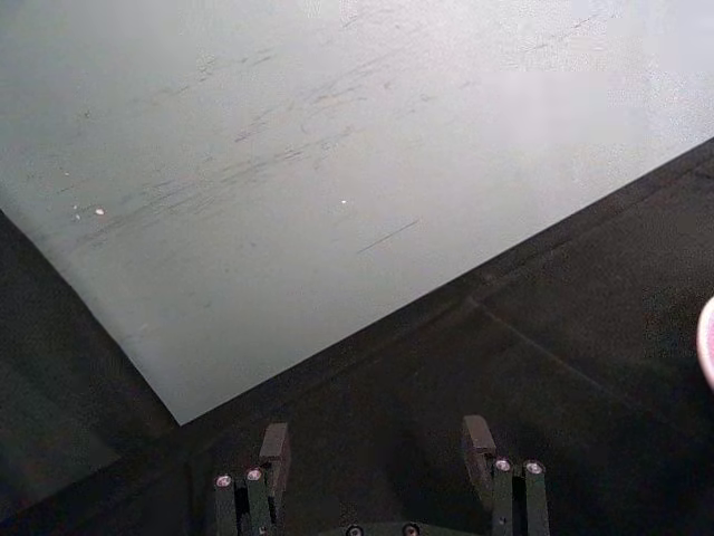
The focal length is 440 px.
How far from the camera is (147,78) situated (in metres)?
0.571

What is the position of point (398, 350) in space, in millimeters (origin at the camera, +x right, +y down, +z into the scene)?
(36, 80, 397)

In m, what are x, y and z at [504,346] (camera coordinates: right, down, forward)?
(0.121, 0.071, 0.363)

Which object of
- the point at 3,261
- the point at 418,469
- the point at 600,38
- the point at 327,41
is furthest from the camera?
the point at 600,38

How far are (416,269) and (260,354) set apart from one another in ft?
1.031

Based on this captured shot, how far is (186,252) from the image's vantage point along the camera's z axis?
658 millimetres

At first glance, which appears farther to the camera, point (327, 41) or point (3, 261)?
point (327, 41)

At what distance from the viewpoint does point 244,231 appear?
2.221ft

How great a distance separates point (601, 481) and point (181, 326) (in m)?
0.606

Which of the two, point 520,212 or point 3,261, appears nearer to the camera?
point 3,261

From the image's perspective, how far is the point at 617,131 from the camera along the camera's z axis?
2.854 feet

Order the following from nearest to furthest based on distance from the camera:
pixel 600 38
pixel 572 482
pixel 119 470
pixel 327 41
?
pixel 572 482, pixel 119 470, pixel 327 41, pixel 600 38

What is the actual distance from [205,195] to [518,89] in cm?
55.6

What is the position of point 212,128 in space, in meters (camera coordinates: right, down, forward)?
(-0.206, -0.186, 0.617)

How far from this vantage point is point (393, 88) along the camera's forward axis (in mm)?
687

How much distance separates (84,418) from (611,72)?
1053 millimetres

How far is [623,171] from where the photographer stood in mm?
909

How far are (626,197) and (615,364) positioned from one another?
0.233 meters

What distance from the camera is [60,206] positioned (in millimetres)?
584

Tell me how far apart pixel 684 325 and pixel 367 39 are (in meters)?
0.547

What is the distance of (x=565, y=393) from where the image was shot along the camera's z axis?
1.029 feet

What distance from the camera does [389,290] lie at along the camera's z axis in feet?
2.625

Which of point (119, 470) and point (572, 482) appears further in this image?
point (119, 470)
